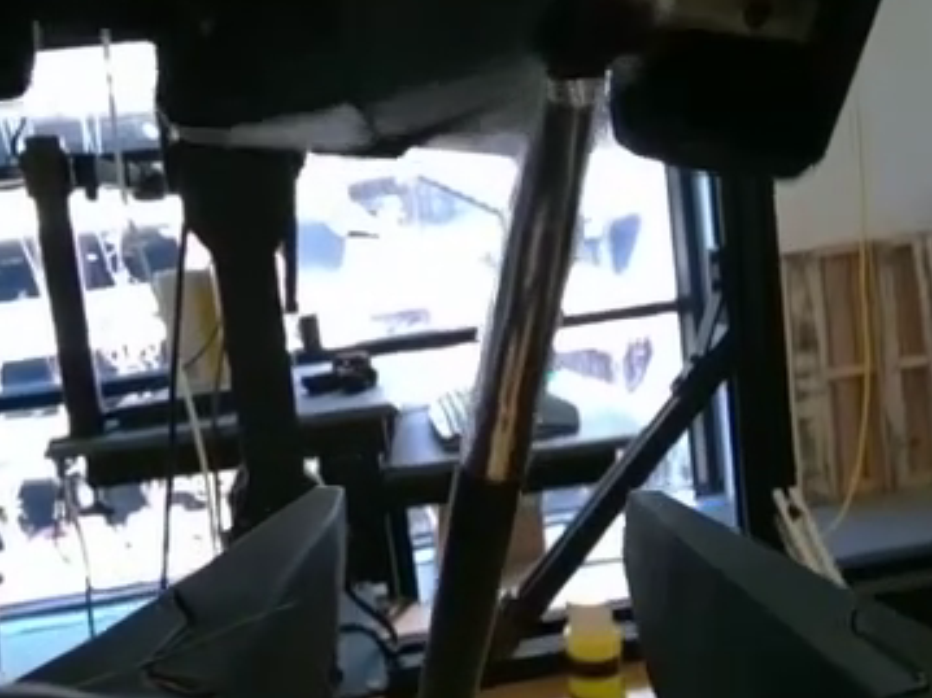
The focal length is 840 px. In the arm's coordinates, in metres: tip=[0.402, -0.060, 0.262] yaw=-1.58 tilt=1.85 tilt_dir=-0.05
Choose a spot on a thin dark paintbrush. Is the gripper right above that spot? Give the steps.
Thin dark paintbrush: at (499, 398)
Where the gripper would land: (482, 525)
Error right in the image ≈ 0.002 m
Error up in the image ≈ -0.020 m, after correcting for the viewing angle (in raw pixels, the point is above the landing spot)
Image right, in the arm's axes = (cos(yaw), sin(yaw)) = (cos(-1.58), sin(-1.58)) = (-0.009, -1.000)
Image up, in the arm's axes = (-sin(yaw), cos(yaw)) = (1.000, -0.009)
Move = error right × image right + error up × image up = 0.002 × (-0.009, -1.000) + (-0.020) × (1.000, -0.009) = (-0.020, -0.002) m
Target = tip + move = (0.402, -0.060) + (-0.020, -0.002) = (0.382, -0.062) m
Distance to move = √((-0.020)² + (-0.002)²) = 0.02010 m
Lined up (within 0.02 m)? 0.02010 ≥ 0.02, so no
